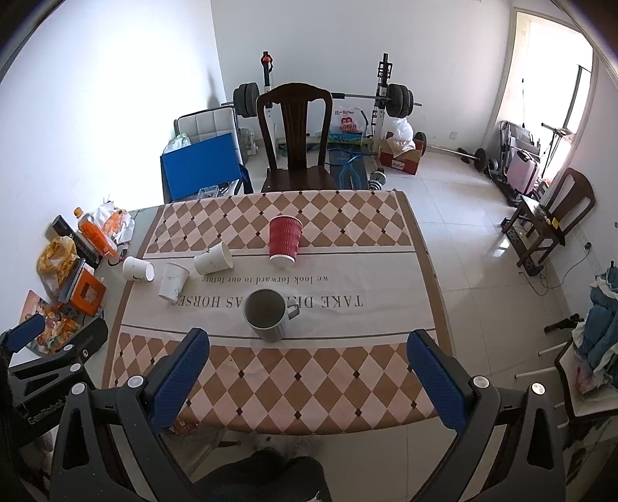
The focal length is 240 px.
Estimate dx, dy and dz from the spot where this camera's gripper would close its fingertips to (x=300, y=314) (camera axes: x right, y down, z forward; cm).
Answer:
(-1.7, 8.3, 41.5)

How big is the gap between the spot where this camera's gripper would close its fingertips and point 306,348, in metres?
0.399

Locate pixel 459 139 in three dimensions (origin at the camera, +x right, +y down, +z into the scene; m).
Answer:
(1.844, -1.491, 2.171)

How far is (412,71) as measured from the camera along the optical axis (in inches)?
63.04

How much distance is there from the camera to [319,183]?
1371mm

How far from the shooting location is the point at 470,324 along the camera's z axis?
3.938 ft

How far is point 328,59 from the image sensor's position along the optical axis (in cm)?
161.3

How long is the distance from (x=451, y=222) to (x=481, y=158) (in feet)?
4.407

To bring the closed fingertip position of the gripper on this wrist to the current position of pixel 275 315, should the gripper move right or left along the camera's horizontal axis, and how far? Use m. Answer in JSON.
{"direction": "left", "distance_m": 0.069}

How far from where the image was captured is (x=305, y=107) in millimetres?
1145

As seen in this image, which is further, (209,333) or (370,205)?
(370,205)

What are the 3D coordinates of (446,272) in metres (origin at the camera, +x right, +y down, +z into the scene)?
(0.940, 0.063, 1.419)

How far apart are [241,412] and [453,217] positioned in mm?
2013

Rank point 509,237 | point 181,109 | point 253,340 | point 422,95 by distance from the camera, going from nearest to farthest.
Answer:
point 253,340
point 181,109
point 509,237
point 422,95

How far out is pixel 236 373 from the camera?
0.466m

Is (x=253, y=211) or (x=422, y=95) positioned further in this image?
(x=422, y=95)

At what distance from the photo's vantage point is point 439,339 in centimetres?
48.8

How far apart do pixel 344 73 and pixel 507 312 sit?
2.463 metres

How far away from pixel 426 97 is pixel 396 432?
112.12 inches

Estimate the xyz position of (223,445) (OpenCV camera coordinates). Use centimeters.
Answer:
(-40.9, 88.6, 85.5)

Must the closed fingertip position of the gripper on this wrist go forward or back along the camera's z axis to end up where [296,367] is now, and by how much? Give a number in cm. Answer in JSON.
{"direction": "forward", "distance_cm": 34.6}

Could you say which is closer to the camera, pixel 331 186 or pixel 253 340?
pixel 253 340

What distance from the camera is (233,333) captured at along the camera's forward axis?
520 millimetres

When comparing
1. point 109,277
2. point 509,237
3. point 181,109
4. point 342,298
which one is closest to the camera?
point 342,298

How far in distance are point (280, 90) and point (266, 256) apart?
1031 millimetres

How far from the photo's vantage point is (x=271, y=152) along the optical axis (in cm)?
134.9

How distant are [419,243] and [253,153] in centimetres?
222.8
